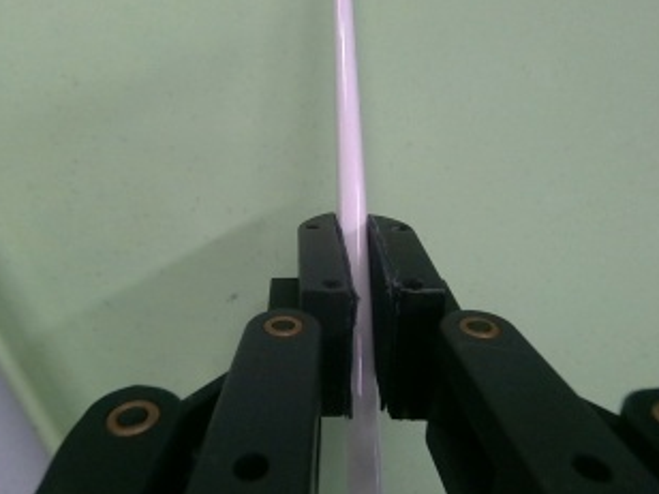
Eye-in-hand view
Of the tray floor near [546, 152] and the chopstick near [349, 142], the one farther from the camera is the tray floor.
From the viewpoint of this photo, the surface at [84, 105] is one hundred fourteen millimetres away.
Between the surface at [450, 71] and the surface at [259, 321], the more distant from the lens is the surface at [450, 71].
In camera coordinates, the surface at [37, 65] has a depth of one hundred fourteen millimetres.
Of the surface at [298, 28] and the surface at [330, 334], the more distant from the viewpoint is the surface at [298, 28].
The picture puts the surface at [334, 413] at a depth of eighty-one millimetres.
